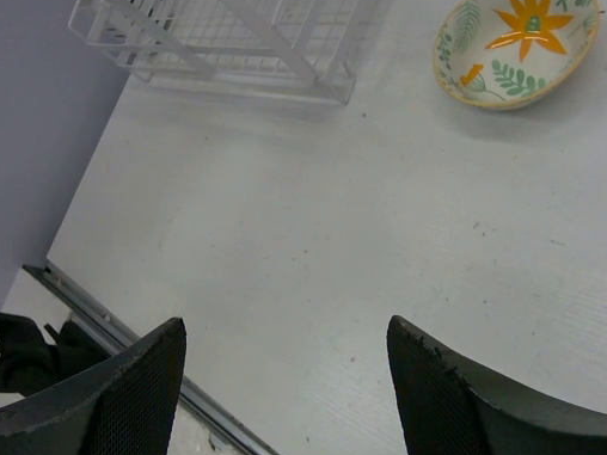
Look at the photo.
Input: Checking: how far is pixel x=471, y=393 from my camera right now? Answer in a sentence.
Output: From the lens, pixel x=471, y=393 is about 8.4 cm away.
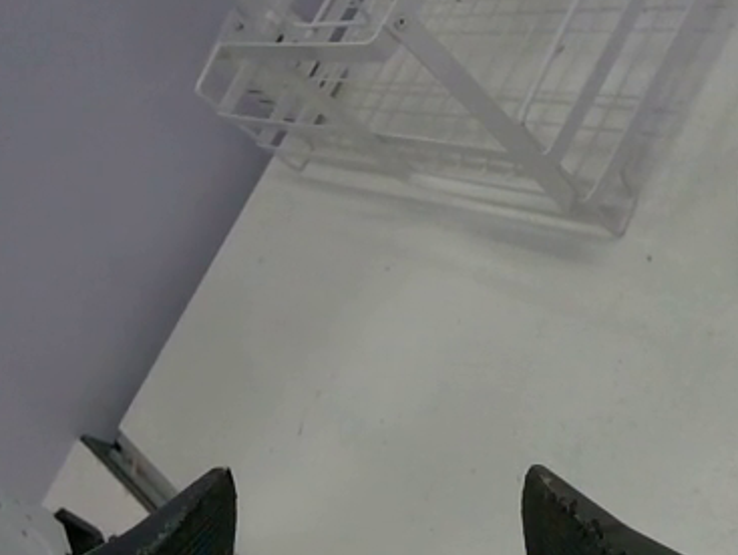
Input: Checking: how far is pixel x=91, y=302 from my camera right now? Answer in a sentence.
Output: From the lens, pixel x=91, y=302 is about 83.8 cm away.
